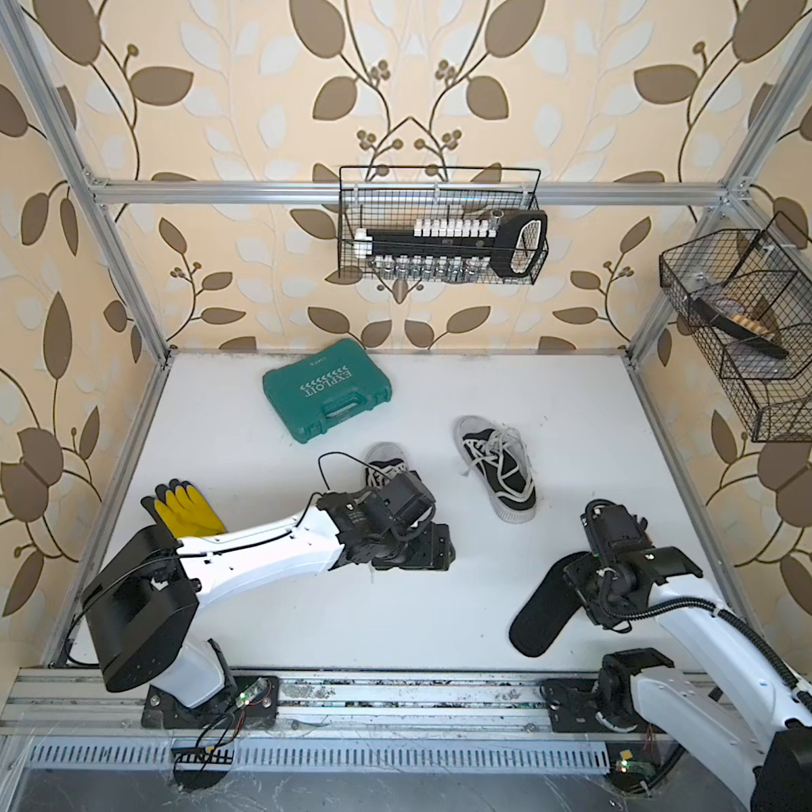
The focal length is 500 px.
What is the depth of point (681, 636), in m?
0.546
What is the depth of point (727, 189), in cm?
91.5
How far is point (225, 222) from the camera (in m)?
0.997
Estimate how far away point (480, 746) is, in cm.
72.2
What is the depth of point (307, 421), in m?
1.046
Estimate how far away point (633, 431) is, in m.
1.094
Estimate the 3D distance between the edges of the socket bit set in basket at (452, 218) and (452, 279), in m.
0.107
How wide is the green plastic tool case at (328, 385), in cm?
24.8
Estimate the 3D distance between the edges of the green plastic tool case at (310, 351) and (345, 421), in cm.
18.9
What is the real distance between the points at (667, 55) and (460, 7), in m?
0.337
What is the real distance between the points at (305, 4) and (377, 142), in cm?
22.2
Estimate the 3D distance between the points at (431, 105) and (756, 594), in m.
1.032
